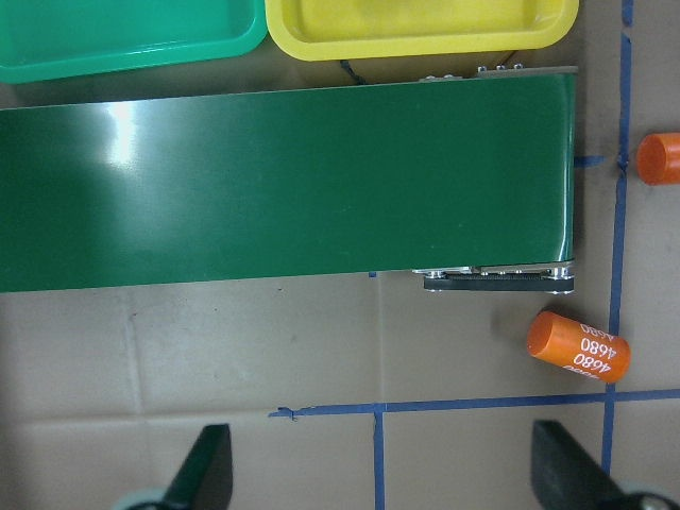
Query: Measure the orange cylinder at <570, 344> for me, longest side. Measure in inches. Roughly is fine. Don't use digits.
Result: Four inches.
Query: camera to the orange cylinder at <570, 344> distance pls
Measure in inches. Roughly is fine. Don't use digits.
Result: Eighteen inches.
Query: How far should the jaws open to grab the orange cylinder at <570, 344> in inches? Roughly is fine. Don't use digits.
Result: Two inches.
